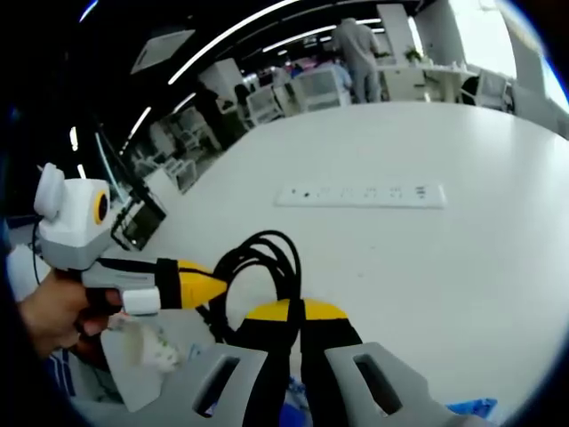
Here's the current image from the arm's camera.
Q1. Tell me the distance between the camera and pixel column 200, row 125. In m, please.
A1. Pixel column 200, row 125 has a depth from the camera of 3.49 m.

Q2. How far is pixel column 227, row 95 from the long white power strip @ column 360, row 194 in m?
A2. The 3D distance between pixel column 227, row 95 and the long white power strip @ column 360, row 194 comes to 4.78 m.

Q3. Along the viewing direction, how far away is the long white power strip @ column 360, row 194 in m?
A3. Seen from the camera, the long white power strip @ column 360, row 194 lies at a depth of 0.29 m.

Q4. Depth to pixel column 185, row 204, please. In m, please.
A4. Judging by eye, pixel column 185, row 204 is 0.54 m from the camera.

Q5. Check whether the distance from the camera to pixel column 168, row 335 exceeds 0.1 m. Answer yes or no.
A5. yes

